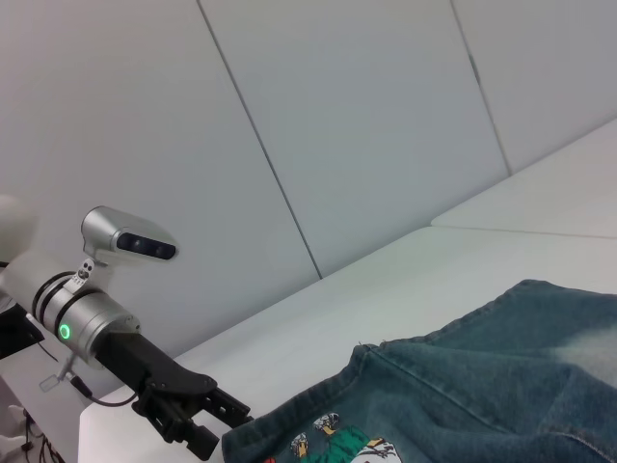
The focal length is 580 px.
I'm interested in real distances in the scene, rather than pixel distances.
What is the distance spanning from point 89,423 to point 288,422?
0.363 m

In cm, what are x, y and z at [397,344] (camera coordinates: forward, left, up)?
(52.3, -7.5, -10.0)

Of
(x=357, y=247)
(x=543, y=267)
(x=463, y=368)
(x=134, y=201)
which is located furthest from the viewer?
(x=357, y=247)

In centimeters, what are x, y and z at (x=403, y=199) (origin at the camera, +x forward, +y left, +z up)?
(96.1, -14.8, 5.5)

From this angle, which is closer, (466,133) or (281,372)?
(281,372)

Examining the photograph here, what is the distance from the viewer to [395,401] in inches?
18.02

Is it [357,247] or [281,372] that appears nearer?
[281,372]

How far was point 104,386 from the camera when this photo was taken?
846 millimetres

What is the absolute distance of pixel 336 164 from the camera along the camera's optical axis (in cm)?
91.8

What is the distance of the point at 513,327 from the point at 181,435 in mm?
297

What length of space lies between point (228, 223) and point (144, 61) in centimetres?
25.4

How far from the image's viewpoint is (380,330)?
63.7cm

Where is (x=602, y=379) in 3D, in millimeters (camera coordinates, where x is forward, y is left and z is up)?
(389, -190, -97)

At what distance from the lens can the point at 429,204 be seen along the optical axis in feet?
3.207

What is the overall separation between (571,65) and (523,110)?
0.125m

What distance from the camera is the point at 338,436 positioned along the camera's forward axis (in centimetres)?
45.6

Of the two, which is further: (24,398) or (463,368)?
(24,398)

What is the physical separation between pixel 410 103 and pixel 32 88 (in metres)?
0.553

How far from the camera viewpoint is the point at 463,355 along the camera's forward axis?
1.465ft

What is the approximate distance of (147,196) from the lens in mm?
832

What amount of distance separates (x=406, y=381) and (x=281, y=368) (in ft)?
0.680

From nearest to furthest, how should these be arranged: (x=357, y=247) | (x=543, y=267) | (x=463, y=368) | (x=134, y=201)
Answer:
1. (x=463, y=368)
2. (x=543, y=267)
3. (x=134, y=201)
4. (x=357, y=247)

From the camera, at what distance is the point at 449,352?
1.508 ft
